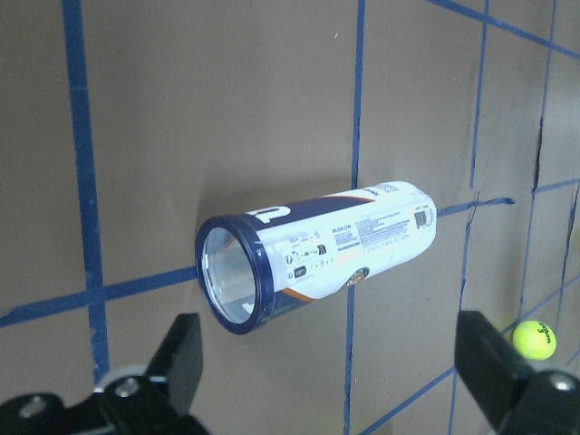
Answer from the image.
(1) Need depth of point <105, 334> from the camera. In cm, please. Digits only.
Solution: 26.7
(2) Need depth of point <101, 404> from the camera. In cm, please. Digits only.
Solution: 9.4
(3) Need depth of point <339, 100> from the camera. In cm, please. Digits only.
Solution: 37.8
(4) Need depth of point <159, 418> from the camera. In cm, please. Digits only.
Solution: 8.3
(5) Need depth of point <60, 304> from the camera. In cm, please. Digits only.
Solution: 24.6
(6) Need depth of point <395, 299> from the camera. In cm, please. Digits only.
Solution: 48.6
